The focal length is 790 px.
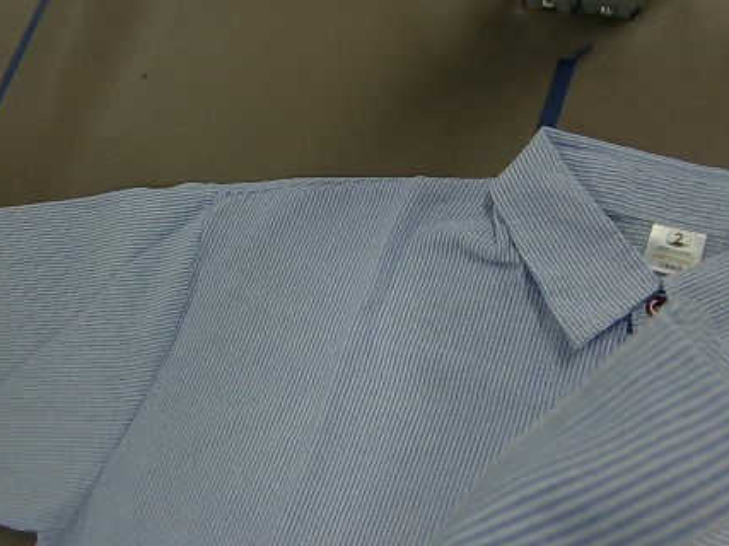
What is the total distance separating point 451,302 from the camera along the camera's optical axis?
42.6 cm

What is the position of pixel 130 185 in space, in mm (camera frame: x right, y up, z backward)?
(-154, 58, -515)

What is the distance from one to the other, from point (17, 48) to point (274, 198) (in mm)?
264

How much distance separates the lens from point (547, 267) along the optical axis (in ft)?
1.346

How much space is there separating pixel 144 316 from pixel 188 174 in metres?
0.095

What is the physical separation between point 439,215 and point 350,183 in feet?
0.193

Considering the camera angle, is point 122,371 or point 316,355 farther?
point 122,371

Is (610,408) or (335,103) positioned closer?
(610,408)

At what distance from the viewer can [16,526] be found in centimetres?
46.1

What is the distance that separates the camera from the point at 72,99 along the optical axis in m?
0.550

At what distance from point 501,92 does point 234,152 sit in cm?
16.9

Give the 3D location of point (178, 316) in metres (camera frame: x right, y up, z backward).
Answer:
(-0.112, -0.026, -0.473)

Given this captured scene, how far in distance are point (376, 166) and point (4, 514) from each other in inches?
11.81

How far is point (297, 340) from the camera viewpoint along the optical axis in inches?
17.55

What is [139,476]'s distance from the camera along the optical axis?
0.449 meters

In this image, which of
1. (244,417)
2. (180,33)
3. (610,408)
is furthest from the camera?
(180,33)

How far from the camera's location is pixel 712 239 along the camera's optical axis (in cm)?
39.5

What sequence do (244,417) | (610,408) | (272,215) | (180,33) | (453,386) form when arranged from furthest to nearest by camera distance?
1. (180,33)
2. (272,215)
3. (244,417)
4. (453,386)
5. (610,408)

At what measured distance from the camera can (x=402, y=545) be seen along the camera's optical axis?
0.394m

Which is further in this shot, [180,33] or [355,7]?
[180,33]

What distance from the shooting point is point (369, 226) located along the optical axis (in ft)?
1.486

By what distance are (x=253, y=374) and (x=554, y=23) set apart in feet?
0.874

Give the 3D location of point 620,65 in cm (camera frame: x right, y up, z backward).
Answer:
(14.2, 11.5, -43.6)
